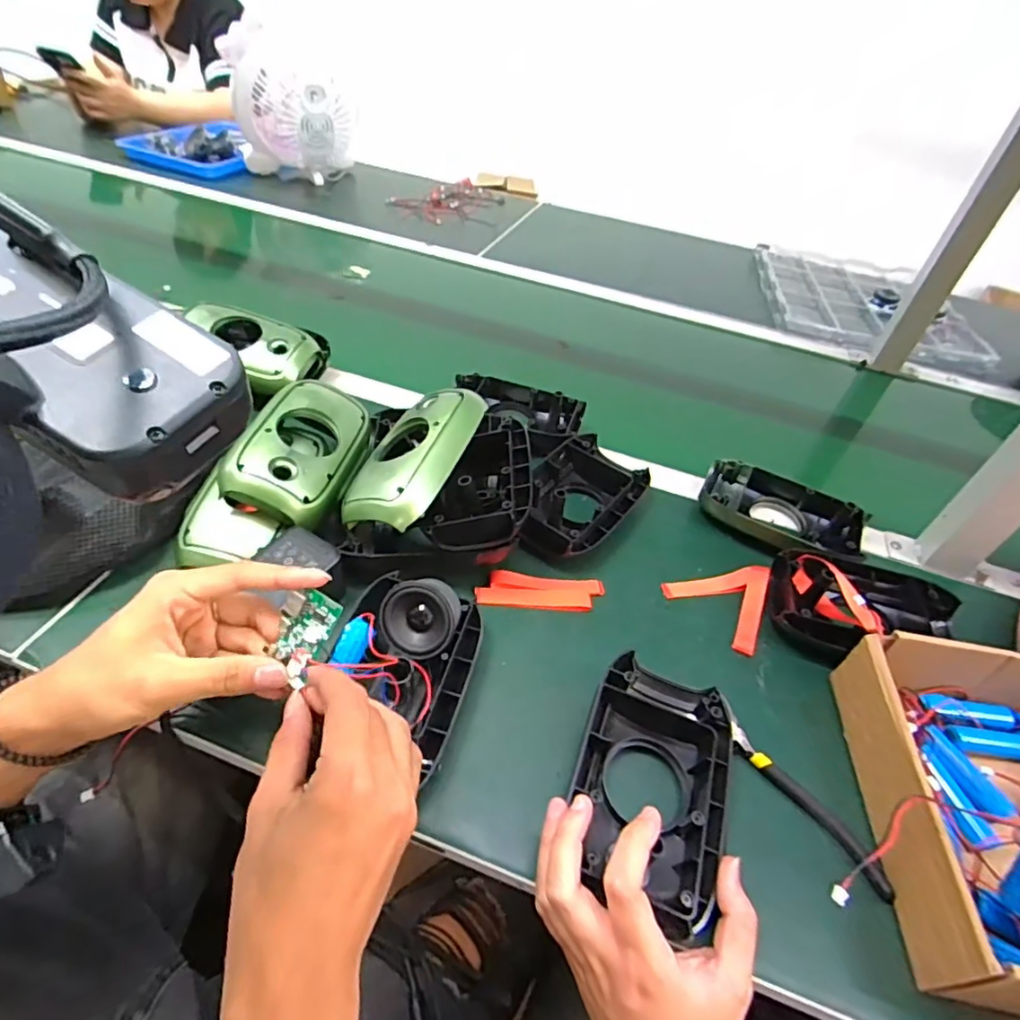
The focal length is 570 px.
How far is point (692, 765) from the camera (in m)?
0.356
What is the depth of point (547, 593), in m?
0.503
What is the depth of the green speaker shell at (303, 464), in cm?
51.8
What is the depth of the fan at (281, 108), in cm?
117.0
